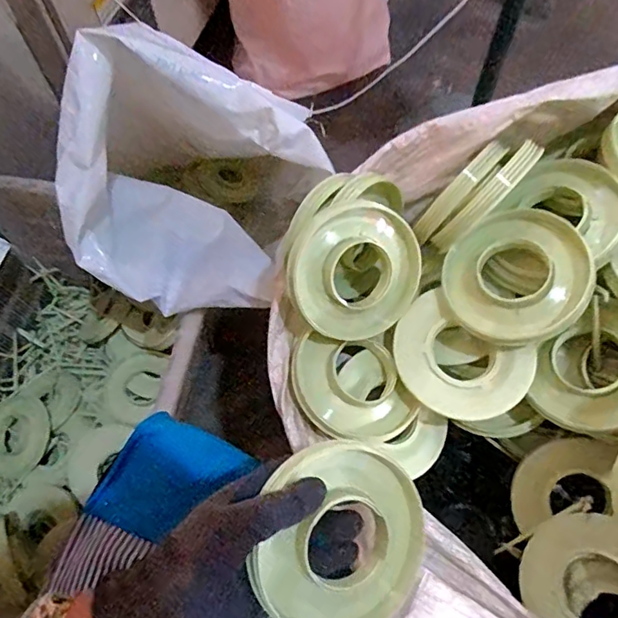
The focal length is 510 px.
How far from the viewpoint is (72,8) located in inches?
32.96

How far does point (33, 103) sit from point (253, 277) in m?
0.604

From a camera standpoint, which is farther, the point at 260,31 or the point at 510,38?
the point at 260,31

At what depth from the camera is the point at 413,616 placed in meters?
0.401

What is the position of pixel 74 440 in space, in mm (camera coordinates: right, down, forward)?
(-393, 220, 854)

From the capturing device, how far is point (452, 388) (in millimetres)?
480

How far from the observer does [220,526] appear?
1.049 ft

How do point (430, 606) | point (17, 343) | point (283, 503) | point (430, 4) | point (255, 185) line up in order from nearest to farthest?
point (283, 503)
point (430, 606)
point (17, 343)
point (255, 185)
point (430, 4)

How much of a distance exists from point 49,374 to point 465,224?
0.801 m

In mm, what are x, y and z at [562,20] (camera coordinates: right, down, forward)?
(452, -513, 904)

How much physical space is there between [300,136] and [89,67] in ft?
0.809

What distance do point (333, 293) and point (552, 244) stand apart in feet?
0.682

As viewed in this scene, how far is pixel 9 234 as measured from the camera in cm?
82.4

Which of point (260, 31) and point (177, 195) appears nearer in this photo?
point (177, 195)

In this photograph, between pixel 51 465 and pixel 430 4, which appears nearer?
pixel 51 465

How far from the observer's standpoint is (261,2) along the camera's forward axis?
1103 mm

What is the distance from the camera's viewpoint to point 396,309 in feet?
1.668

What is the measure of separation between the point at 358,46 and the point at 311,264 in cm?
91.3

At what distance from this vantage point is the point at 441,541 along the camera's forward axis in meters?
0.468

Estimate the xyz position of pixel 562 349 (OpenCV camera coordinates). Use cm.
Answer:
(25.3, 4.0, 50.8)

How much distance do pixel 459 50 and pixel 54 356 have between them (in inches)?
47.38

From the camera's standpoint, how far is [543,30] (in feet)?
3.024

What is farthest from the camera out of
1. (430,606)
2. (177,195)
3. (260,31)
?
(260,31)
